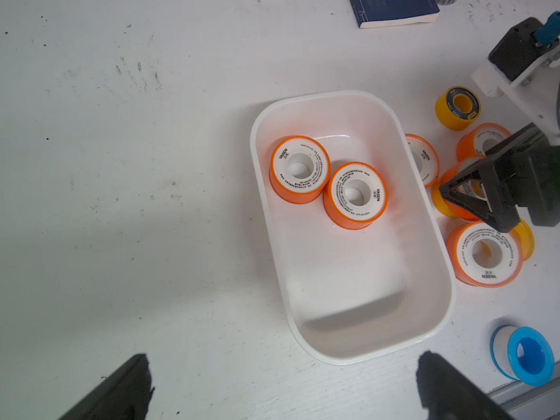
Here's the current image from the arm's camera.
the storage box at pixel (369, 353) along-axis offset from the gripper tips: 91 millimetres
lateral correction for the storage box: right by 65 millimetres
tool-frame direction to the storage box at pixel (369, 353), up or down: down
